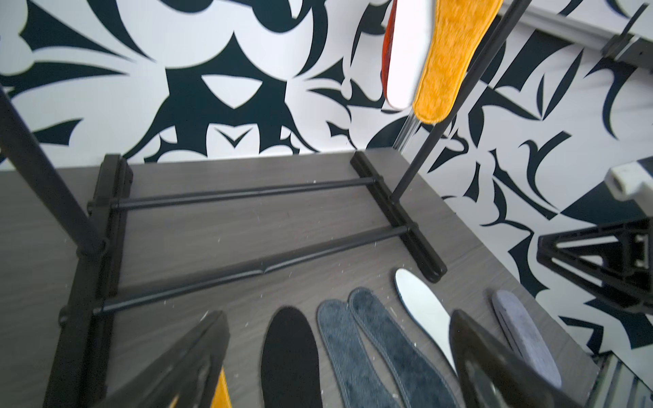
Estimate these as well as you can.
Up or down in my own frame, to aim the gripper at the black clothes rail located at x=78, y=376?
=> down
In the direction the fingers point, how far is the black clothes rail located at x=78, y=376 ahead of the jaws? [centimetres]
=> 6.4 centimetres
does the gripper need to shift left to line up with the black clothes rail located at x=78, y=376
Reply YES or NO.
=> YES
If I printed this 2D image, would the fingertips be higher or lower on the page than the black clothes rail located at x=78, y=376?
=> higher
